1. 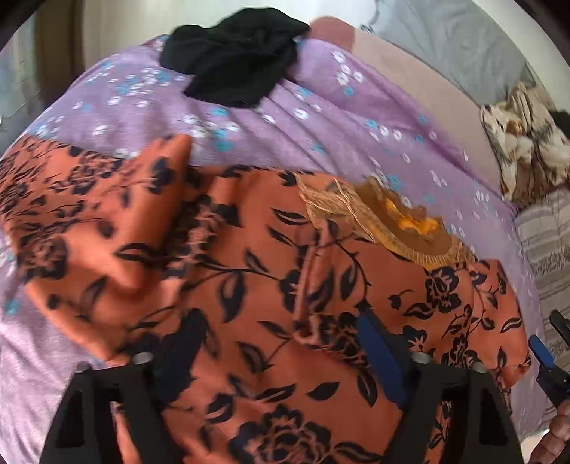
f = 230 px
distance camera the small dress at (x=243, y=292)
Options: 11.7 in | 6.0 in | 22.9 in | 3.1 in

6.0 in

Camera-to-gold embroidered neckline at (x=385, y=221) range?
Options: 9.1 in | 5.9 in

9.1 in

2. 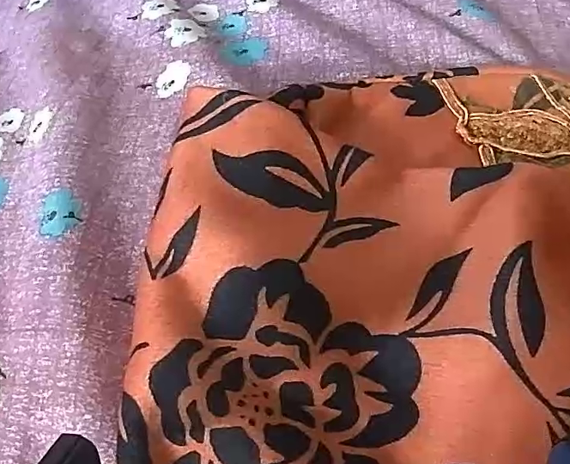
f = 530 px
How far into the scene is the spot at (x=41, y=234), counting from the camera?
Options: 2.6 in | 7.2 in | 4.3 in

7.2 in

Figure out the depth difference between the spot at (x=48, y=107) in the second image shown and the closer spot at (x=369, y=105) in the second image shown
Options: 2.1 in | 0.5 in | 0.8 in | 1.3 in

1.3 in

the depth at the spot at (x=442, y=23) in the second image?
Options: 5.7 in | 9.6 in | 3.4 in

9.6 in

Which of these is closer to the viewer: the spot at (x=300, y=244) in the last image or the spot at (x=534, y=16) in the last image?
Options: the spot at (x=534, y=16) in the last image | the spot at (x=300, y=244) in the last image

the spot at (x=300, y=244) in the last image

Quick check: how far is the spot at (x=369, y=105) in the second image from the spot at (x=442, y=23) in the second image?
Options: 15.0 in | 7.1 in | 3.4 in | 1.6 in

3.4 in

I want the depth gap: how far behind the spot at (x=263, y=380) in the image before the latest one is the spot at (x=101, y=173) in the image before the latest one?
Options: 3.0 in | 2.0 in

2.0 in

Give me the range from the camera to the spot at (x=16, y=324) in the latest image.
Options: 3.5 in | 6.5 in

6.5 in

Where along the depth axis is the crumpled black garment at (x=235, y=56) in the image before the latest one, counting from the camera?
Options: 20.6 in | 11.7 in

11.7 in

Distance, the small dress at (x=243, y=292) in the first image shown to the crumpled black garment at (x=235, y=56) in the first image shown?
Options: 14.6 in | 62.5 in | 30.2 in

14.6 in

